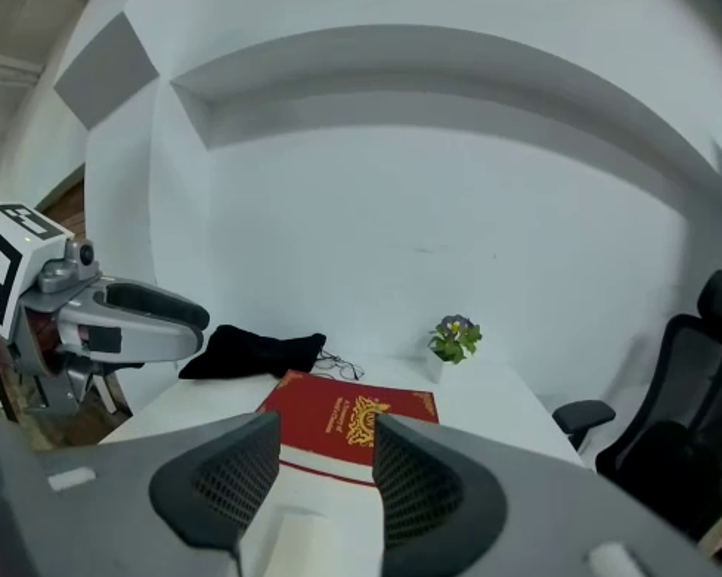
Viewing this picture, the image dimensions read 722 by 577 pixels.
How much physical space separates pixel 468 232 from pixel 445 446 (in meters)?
0.498

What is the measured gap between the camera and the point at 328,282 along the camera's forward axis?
0.533 m

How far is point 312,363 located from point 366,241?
304mm

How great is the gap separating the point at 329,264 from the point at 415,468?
0.479 metres

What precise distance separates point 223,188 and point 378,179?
0.397 metres

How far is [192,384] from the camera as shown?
14.26 inches

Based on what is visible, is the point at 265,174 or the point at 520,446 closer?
the point at 520,446

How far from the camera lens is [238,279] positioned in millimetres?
547

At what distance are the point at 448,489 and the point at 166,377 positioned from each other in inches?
26.83

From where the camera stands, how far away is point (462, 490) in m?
0.047

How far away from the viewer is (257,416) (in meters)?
0.090

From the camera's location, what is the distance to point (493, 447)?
0.216 feet

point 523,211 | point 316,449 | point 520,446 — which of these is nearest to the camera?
point 316,449

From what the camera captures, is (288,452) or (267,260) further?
(267,260)

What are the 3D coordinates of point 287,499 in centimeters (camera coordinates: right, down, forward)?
(-8.2, 25.4, 19.1)

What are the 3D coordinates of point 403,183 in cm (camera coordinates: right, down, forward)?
(9.6, -22.9, 47.1)

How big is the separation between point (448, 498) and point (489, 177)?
568mm

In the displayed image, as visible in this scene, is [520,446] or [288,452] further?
[520,446]

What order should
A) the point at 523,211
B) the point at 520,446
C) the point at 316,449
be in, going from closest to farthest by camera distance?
the point at 316,449, the point at 520,446, the point at 523,211

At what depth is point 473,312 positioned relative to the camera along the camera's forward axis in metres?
0.519

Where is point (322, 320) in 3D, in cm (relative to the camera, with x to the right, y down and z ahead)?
(-9.7, 8.2, 55.4)

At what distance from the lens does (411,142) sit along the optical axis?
448 mm

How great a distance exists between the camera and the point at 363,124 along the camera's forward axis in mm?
446
